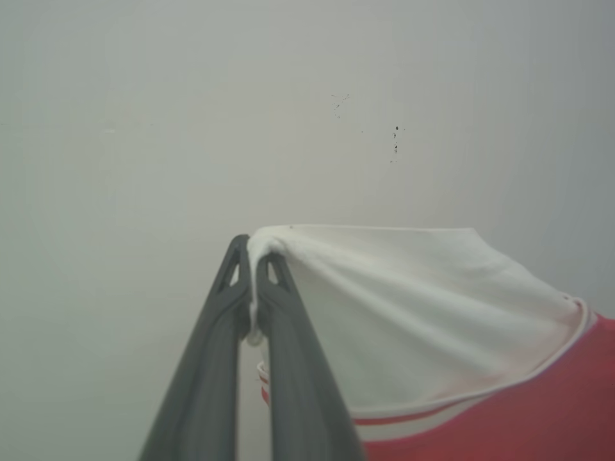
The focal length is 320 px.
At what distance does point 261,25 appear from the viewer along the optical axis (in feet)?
1.227

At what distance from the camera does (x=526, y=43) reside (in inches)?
18.18

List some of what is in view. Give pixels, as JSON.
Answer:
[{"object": "white sleeve", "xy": [403, 307]}]

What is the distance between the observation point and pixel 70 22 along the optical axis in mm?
309

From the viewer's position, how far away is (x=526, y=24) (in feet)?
1.509

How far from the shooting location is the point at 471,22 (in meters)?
0.442

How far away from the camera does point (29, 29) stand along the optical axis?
297 mm

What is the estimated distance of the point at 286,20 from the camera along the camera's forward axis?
1.248 feet
